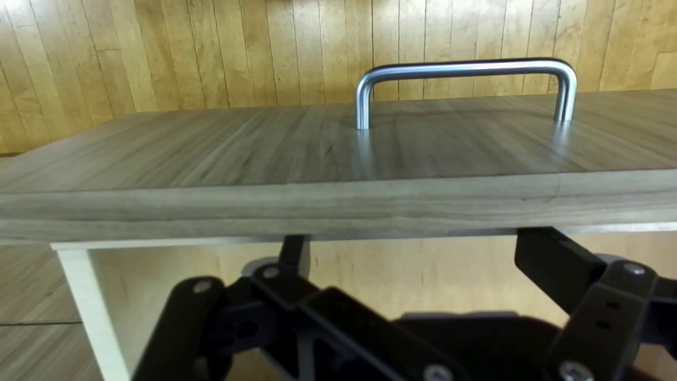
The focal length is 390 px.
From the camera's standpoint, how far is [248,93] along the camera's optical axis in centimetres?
91.2

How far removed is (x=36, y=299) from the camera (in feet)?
1.251

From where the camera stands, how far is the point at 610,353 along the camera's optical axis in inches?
2.83

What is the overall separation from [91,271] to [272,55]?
0.789 meters

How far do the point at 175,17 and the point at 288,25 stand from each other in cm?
25.0

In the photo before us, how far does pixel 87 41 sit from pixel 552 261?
1.051m

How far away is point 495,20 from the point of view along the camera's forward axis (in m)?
0.848

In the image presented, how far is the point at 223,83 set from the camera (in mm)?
904

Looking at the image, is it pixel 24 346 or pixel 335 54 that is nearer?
pixel 24 346

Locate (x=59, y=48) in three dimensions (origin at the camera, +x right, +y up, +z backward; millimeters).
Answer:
(-647, 315, -884)

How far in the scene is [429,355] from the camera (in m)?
0.073

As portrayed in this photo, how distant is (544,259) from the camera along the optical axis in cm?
13.7

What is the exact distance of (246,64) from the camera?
888 millimetres

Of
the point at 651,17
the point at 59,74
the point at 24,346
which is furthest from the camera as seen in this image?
the point at 59,74

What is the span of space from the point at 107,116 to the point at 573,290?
105.9 centimetres

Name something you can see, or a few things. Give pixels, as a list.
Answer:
- metal handle [465, 69]

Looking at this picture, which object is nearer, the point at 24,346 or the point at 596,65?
the point at 24,346

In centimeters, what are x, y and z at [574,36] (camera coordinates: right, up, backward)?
(51.4, 33.1, -85.6)
